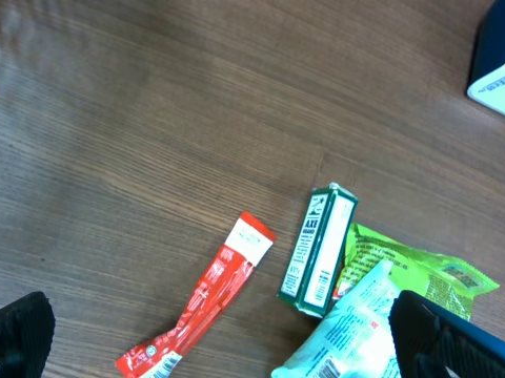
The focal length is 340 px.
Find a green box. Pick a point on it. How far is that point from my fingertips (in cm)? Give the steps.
Where the fingertips would meet: pixel (220, 310), depth ≈ 9.5 cm
Green box: pixel (318, 257), depth ≈ 25.2 cm
Ahead = object depth - fingertip depth = 25.2 - 9.5 = 15.7 cm
Right of the fingertips ≈ 7.1 cm
Down from the fingertips ≈ 1.6 cm
Total distance = √(ahead² + right² + down²) = √(15.7² + 7.1² + 1.6²) = 17.3 cm
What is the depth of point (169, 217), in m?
0.261
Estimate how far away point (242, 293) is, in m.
0.269
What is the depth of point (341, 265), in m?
0.264
